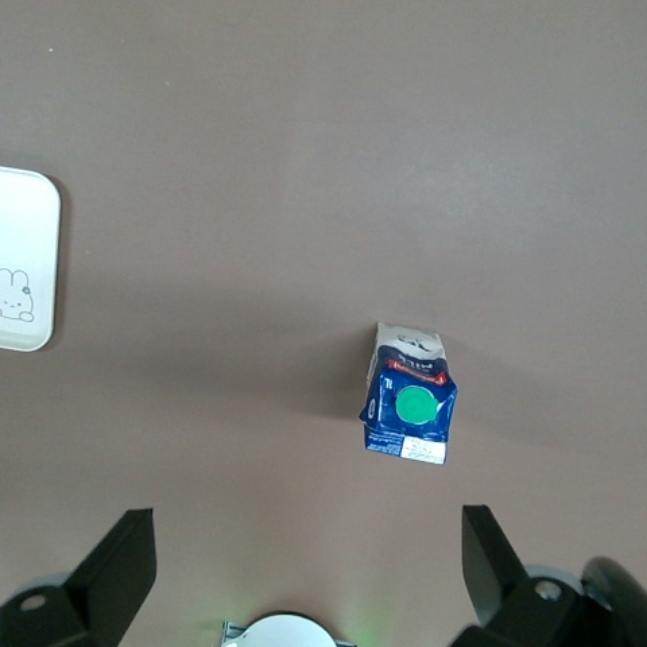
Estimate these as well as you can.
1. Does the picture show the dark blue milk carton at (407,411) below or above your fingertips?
Above
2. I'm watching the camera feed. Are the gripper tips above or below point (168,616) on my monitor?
Above
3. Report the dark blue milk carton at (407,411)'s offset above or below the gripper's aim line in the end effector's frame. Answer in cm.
Down 4.6cm
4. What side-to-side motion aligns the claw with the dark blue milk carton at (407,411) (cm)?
Right 6.9cm
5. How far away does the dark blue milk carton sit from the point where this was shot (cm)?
Approx. 44.6cm
